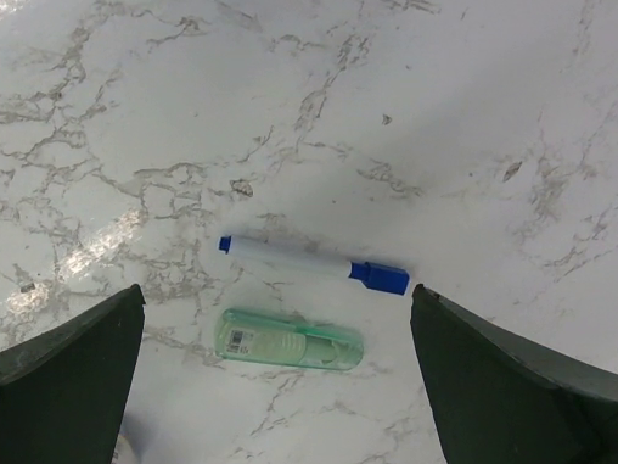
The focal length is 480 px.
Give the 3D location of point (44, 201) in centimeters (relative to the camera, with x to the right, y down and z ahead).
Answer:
(-12.8, -1.5, 22.3)

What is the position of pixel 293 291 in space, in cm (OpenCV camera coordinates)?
(-0.9, 3.3, 26.4)

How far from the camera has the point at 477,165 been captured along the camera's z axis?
0.266 meters

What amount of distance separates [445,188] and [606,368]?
7.18 inches

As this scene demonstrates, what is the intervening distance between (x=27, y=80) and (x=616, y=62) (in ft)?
0.988

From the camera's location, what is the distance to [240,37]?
0.726ft

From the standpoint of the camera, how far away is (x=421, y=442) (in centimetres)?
31.5

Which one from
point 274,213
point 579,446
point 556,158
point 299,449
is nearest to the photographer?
point 579,446

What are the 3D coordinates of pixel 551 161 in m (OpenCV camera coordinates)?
(0.137, -0.040, 0.276)

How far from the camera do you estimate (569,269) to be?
11.81 inches

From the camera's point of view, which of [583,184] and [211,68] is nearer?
[211,68]

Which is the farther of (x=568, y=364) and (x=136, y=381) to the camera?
(x=136, y=381)

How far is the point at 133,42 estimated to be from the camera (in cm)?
21.2

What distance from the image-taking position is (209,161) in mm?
234

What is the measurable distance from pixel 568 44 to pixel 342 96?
126 millimetres

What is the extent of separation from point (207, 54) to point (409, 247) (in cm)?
14.8

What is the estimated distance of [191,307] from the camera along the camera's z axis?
10.00 inches

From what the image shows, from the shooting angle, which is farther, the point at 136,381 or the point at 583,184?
the point at 583,184

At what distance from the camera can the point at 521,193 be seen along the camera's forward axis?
27.7cm

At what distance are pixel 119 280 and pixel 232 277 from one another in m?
0.059

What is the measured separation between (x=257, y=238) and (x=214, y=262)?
0.085 feet

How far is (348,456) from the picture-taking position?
1.002 ft

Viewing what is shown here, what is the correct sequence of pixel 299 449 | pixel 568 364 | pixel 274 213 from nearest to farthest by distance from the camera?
1. pixel 568 364
2. pixel 274 213
3. pixel 299 449
